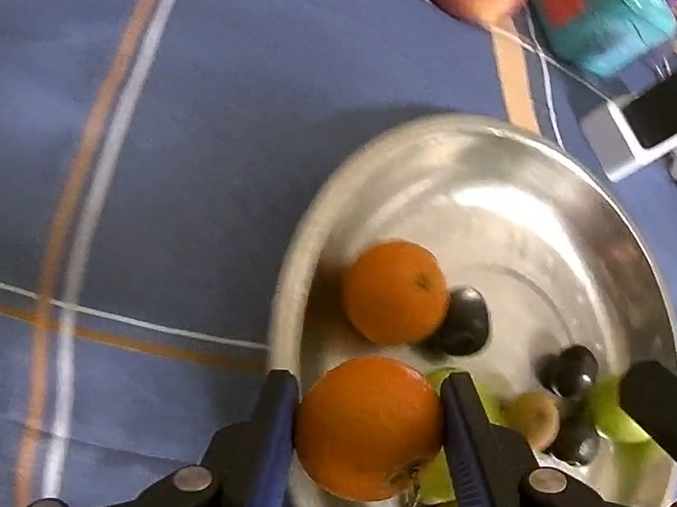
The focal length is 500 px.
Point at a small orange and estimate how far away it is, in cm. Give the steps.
Pixel: (393, 290)
Edges: (371, 247), (418, 341)
Size in pixels = sqrt((418 - 371)^2 + (341 - 247)^2) = 105 px
True size ≈ 3.8 cm
Depth = focal length * true size / size in pixels = 500 * 3.8 / 105 = 18.1 cm
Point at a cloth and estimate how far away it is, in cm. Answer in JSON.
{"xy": [15, 168], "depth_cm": 15.2}
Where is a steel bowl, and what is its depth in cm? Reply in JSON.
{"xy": [516, 224], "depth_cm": 25.0}
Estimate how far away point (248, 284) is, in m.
0.181
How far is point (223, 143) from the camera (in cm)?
19.4
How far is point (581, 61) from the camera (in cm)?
33.6
